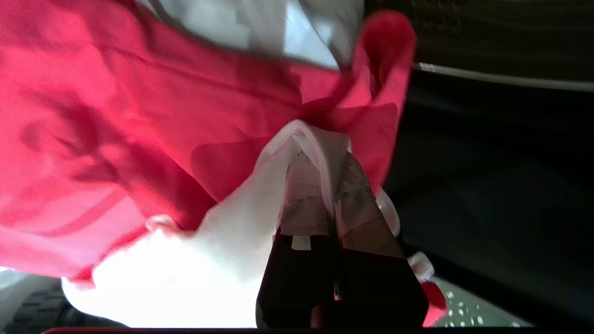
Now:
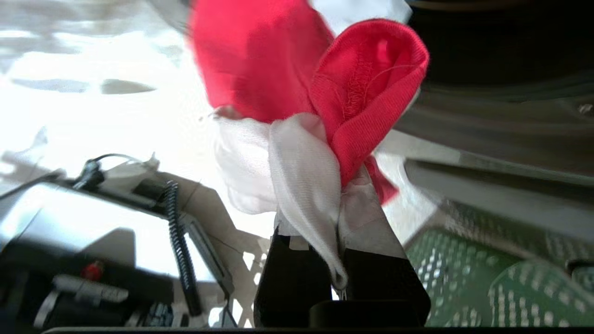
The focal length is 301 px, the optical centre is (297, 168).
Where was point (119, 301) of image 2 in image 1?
out of view
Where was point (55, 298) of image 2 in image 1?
out of view
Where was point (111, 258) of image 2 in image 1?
out of view
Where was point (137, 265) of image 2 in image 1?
out of view
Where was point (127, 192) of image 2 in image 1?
out of view
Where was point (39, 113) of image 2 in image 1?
out of view
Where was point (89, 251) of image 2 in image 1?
out of view
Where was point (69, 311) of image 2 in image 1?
out of view
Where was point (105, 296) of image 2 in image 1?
out of view
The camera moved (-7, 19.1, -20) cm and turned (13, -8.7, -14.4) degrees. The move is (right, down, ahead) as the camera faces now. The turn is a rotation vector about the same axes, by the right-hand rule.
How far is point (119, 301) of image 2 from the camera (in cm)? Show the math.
Match in image 1: out of view, so can't triangulate
Depth ≈ 53.1 cm
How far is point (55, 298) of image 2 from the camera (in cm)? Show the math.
Match in image 1: out of view, so can't triangulate
Depth ≈ 54.7 cm
